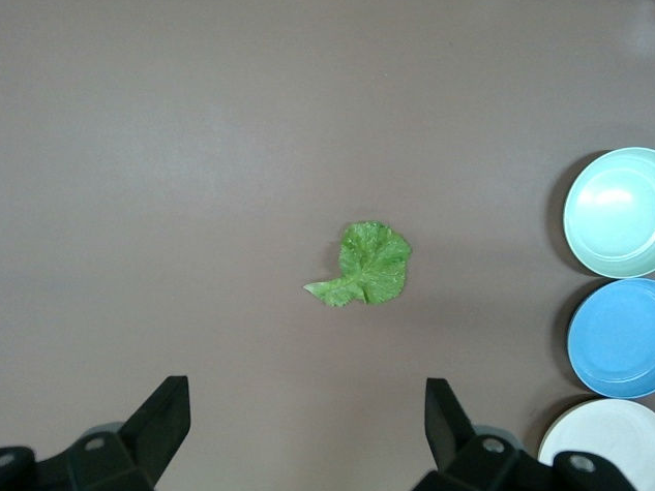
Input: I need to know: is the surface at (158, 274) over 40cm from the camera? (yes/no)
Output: Yes
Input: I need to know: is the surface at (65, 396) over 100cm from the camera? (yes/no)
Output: No
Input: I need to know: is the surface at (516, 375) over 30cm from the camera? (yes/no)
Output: Yes
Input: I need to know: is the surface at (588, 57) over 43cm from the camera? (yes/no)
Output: Yes
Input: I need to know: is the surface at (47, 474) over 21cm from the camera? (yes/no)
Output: No
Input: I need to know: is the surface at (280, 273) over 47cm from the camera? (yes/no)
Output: Yes
